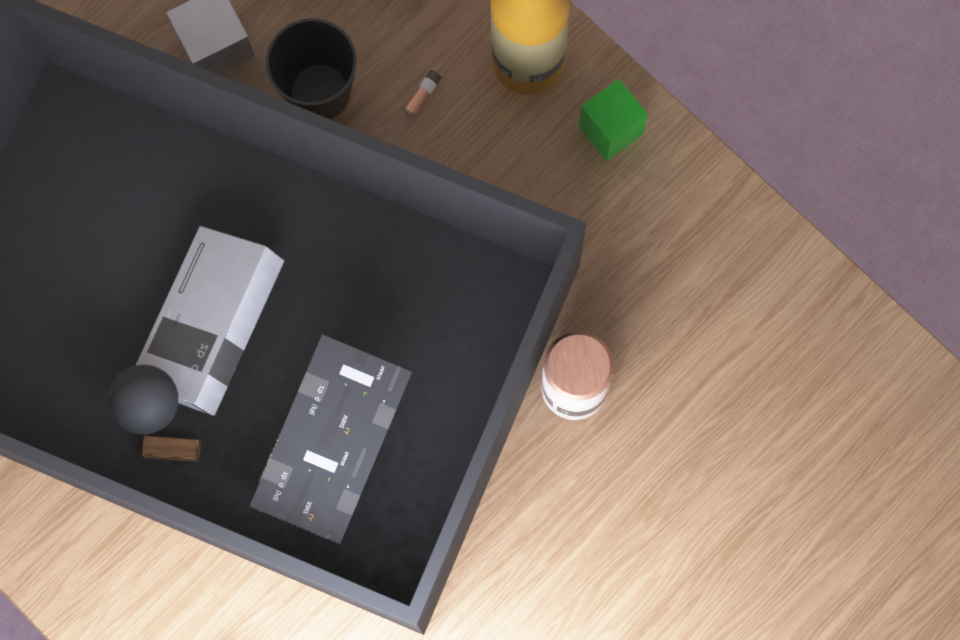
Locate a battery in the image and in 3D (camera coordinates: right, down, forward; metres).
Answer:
(422, 93), at (-0.059, -0.231, 2.113)

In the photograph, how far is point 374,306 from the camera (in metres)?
2.080

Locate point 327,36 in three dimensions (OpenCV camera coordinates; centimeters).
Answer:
(-15.2, -28.2, 206.9)

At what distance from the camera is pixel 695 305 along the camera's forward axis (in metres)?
2.079

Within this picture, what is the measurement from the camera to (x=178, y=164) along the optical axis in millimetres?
2113

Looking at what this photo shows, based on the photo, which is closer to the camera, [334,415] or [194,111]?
[334,415]

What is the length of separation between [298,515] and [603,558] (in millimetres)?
310

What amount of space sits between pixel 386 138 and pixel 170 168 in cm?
22.2

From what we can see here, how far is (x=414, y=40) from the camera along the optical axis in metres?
2.140

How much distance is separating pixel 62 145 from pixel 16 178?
0.057 metres

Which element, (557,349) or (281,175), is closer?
(557,349)

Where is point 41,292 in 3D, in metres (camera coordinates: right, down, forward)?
(-0.441, -0.028, 2.087)

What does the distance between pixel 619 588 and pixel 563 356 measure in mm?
247

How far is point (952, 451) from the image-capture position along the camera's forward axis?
6.711ft

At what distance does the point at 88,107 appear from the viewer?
2.126m

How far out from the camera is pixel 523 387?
198.5 cm

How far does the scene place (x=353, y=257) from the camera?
6.858 ft
